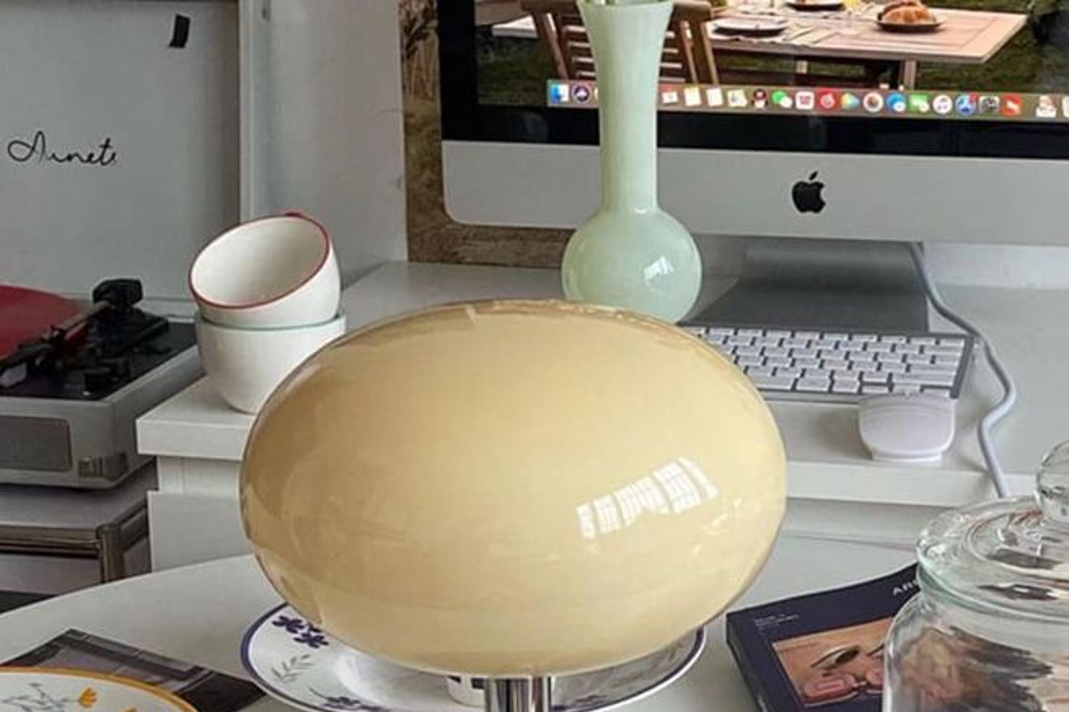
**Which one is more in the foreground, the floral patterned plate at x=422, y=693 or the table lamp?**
the table lamp

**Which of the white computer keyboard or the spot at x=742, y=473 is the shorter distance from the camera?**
the spot at x=742, y=473

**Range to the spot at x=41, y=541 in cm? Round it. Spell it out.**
two hundred forty-one centimetres

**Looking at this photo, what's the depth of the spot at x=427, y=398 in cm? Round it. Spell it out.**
one hundred twenty-six centimetres

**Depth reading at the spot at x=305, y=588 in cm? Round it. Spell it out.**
one hundred thirty centimetres

